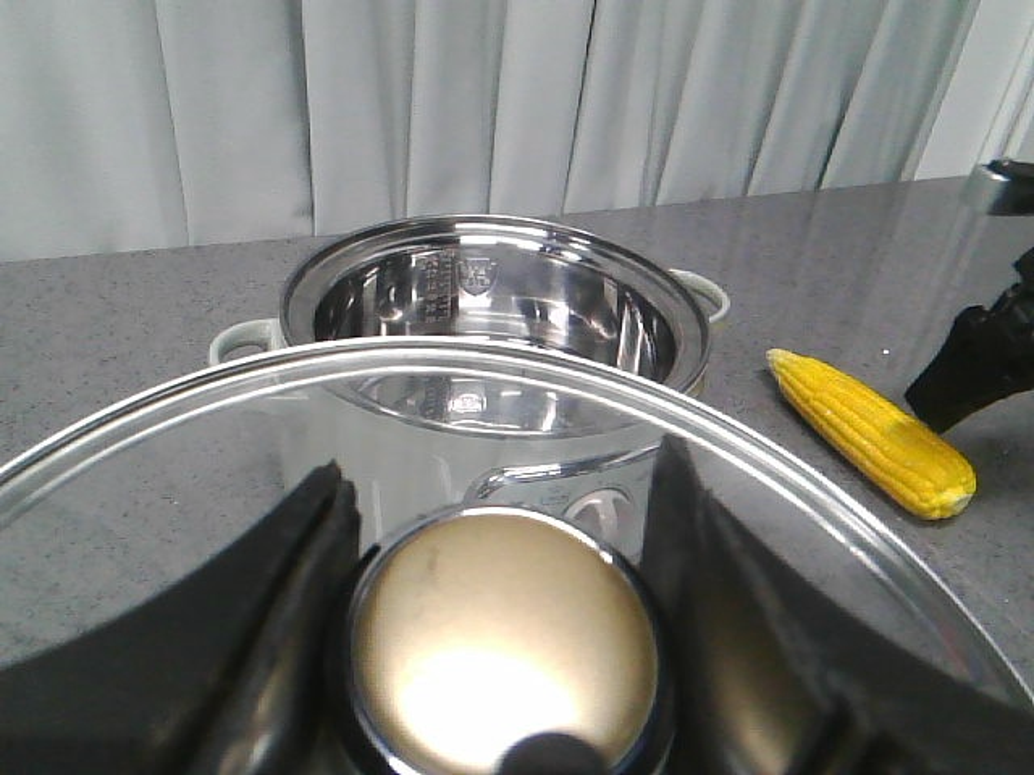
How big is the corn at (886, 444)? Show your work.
Physical span ≈ 18.6 cm
Endpoints: (767, 352), (965, 505)
Span in pixels = √((965 − 767)² + (505 − 352)²) = 250 px
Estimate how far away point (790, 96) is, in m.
0.95
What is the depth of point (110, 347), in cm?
60.4
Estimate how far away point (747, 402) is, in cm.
62.0
